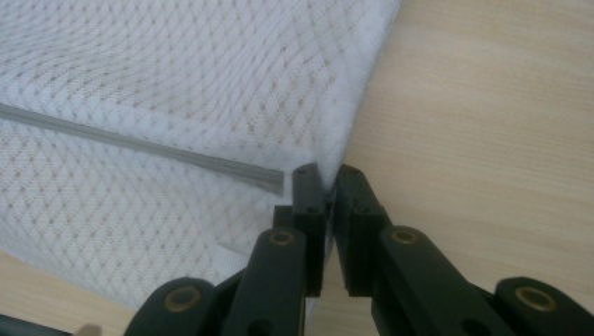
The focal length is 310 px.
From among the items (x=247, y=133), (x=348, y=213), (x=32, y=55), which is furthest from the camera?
(x=32, y=55)

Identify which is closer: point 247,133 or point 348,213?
point 348,213

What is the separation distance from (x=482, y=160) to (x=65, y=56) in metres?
0.21

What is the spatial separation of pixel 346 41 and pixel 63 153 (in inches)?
5.58

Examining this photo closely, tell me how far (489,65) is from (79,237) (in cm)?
22.0

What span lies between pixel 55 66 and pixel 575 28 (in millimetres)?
242

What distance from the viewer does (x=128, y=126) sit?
13.4 centimetres

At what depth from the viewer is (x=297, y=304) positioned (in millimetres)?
52

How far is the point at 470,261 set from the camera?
0.15m

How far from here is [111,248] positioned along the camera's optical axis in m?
0.15

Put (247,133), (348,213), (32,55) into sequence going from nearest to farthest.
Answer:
(348,213) → (247,133) → (32,55)

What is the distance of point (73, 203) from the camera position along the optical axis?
5.93 inches

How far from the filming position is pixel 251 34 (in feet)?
0.45

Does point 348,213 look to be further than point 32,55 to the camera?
No

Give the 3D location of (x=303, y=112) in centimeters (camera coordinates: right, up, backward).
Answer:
(0.3, 2.2, -12.0)

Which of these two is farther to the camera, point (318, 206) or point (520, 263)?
point (520, 263)

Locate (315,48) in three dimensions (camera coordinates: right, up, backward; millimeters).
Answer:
(8, 48, -123)

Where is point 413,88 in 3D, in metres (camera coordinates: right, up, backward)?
(0.058, 0.039, -0.149)

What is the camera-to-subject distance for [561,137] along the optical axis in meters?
0.14

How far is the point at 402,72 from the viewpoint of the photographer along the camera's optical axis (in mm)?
149

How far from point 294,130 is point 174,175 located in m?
0.06

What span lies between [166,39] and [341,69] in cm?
8.9

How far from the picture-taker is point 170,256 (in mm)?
149
